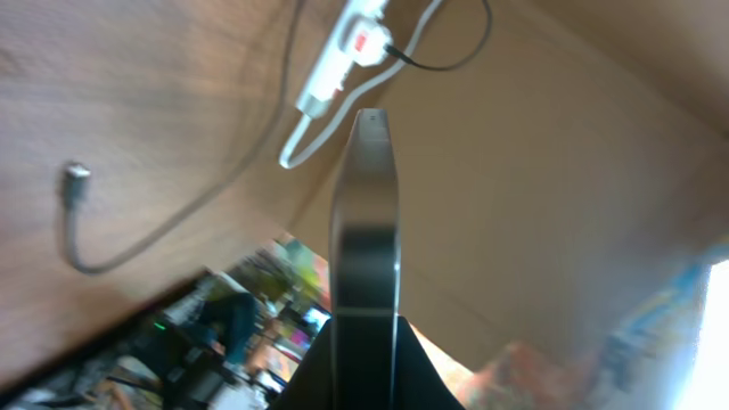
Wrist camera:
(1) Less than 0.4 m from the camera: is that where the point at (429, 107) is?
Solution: no
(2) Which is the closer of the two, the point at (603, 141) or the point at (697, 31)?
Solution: the point at (697, 31)
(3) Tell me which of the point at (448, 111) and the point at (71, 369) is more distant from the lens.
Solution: the point at (448, 111)
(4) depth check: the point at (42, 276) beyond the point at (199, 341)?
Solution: no
